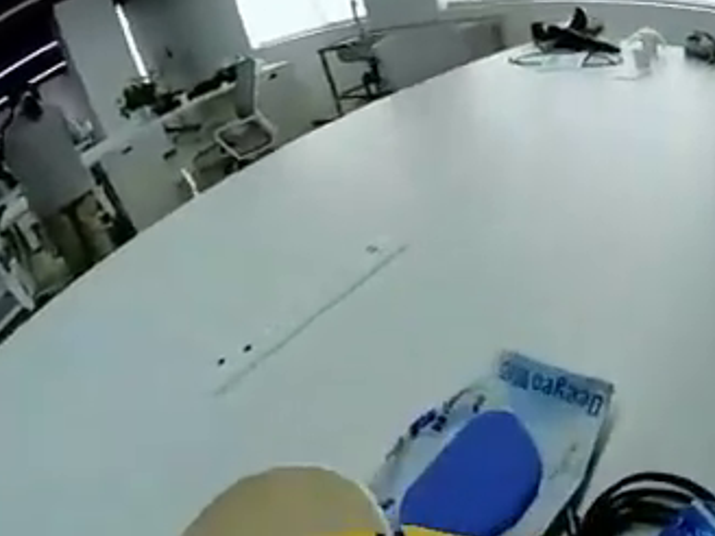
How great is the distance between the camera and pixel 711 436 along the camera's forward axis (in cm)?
23.7

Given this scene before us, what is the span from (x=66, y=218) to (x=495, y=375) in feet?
9.048

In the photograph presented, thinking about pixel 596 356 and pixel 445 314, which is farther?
pixel 445 314

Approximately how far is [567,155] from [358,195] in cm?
33.4

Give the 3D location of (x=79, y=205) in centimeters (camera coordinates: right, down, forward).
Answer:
(-166.7, -42.1, 238.9)

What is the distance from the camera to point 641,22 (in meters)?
1.703

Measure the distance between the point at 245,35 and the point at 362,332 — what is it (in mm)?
4609

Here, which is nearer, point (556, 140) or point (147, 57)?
point (556, 140)

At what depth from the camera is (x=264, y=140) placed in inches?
110.09

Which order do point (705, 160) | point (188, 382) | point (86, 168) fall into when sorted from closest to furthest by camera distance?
1. point (188, 382)
2. point (705, 160)
3. point (86, 168)

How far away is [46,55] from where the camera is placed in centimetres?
443.4

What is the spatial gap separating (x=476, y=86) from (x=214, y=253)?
2.716ft

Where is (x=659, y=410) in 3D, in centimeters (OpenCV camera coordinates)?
(22.2, 9.9, 27.3)

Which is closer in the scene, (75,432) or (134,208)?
(75,432)

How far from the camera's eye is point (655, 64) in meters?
1.079

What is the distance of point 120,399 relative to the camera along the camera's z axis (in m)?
0.465

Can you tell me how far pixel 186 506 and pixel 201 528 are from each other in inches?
10.16

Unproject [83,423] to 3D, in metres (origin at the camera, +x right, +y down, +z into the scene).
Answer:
(-0.327, 0.170, 0.450)

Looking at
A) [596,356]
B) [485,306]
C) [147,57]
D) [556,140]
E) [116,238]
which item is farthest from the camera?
[147,57]

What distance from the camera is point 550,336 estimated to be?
367mm

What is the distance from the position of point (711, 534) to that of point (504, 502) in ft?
0.439

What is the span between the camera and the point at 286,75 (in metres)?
3.302

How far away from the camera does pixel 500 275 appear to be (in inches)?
17.90
